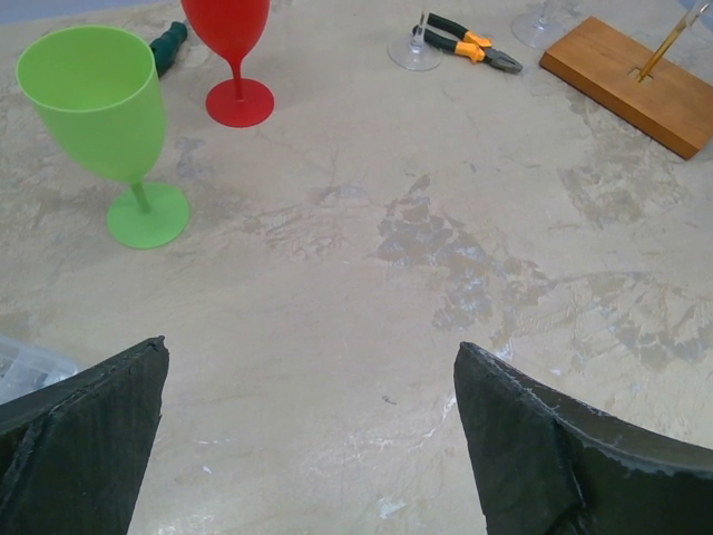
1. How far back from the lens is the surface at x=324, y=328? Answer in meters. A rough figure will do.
The camera is 0.41 m from the surface at x=324, y=328.
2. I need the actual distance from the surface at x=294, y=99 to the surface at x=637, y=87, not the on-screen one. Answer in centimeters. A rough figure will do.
My estimate is 41 cm.
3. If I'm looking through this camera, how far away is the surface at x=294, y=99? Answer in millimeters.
Close to 537 mm.
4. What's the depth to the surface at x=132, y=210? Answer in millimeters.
436 mm from the camera.
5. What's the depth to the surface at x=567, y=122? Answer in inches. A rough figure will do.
23 in, roughly.
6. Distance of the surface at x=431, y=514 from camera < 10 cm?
No
